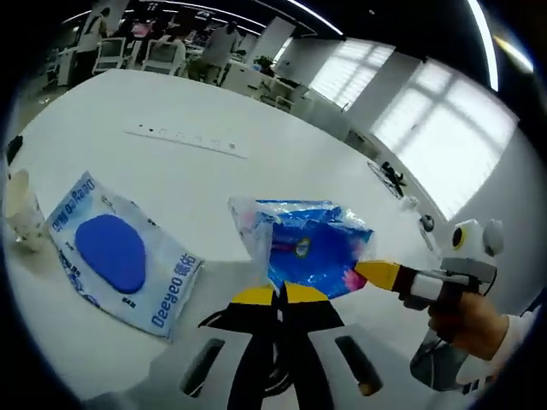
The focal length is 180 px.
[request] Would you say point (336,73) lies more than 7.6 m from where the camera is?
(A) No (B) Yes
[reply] (A)
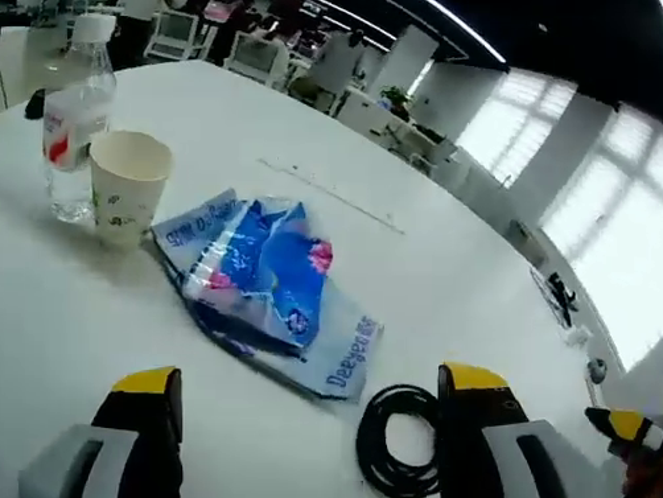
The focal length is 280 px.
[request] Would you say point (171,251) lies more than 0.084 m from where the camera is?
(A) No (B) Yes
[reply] (B)
